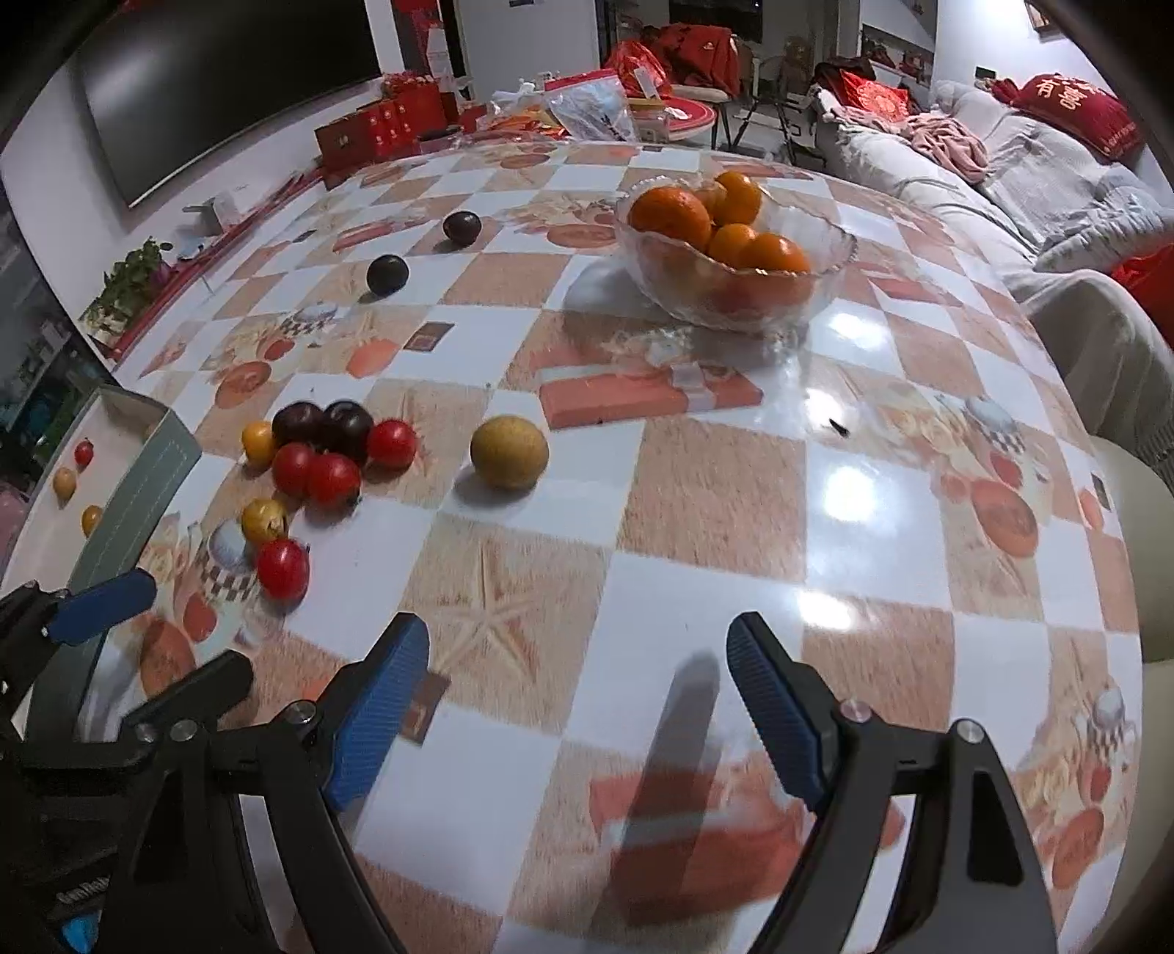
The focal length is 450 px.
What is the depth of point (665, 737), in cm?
11.6
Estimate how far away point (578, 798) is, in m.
0.108
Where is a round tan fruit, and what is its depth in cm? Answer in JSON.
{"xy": [507, 448], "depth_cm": 14.9}
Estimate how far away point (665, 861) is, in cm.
9.6
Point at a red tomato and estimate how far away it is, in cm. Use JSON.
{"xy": [393, 442], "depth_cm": 16.3}
